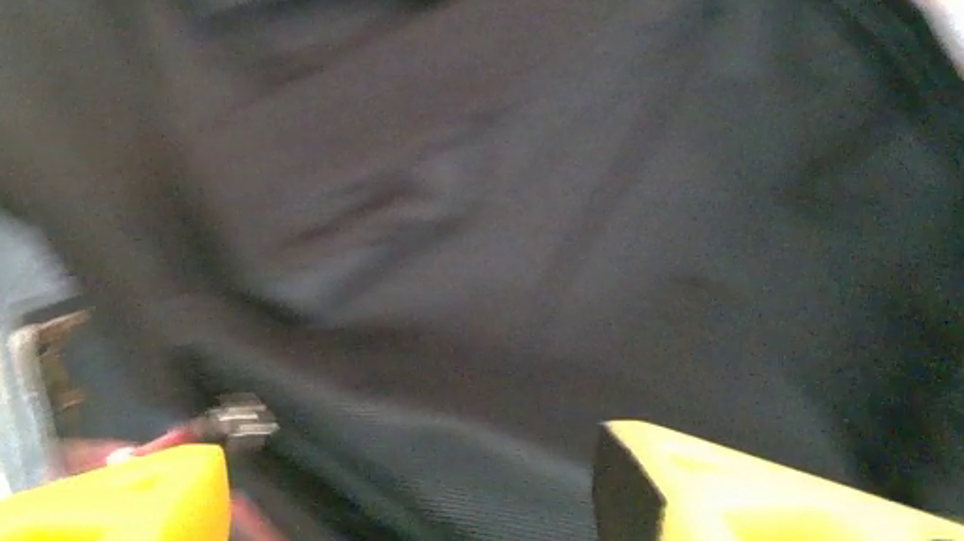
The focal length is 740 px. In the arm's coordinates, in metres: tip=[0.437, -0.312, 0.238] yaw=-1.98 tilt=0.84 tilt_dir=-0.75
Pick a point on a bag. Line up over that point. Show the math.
Bag: at (438, 111)
Where the gripper would land: (281, 451)
Error right in the image ~ 0.048 m
Error up in the image ~ 0.099 m
Image right, in the arm's axes = (cos(yaw), sin(yaw)) = (cos(-1.98), sin(-1.98)) = (-0.398, -0.917)
Image up, in the arm's axes = (-sin(yaw), cos(yaw)) = (0.917, -0.398)
Move = error right * image right + error up * image up = 0.048 * (-0.398, -0.917) + 0.099 * (0.917, -0.398) = (0.072, -0.083) m
Target = tip + move = (0.437, -0.312) + (0.072, -0.083) = (0.509, -0.395) m
Length of the move = sqrt(0.072**2 + (-0.083)**2) = 0.110 m
Lined up before the move (within 0.02 m)? 0.110 >= 0.02, so no
